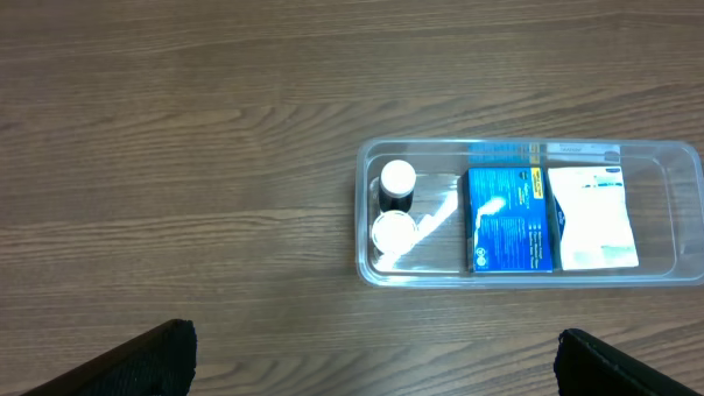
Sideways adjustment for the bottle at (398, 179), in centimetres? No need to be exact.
It's 2 cm to the right.
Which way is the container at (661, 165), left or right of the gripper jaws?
Right!
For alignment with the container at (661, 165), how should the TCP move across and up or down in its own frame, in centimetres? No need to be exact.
It's 29 cm to the right and 5 cm down.
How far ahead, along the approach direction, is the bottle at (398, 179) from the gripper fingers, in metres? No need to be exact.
About 0.22 m, forward only.
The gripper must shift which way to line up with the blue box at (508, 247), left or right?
The answer is right.
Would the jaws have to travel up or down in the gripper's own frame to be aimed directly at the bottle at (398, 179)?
To aim directly at the bottle at (398, 179), the end effector must shift, in its own frame, down.
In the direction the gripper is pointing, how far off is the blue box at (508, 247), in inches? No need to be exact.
Roughly 10 in ahead of the tips.
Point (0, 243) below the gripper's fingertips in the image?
No.
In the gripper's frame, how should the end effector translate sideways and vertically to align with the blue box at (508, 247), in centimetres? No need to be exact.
To center the blue box at (508, 247) on the tool axis, the gripper moves 14 cm to the right and 14 cm down.
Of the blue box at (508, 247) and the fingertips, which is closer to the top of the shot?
The blue box at (508, 247) is closer to the top edge than the fingertips.
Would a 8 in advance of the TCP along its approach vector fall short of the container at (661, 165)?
Yes.
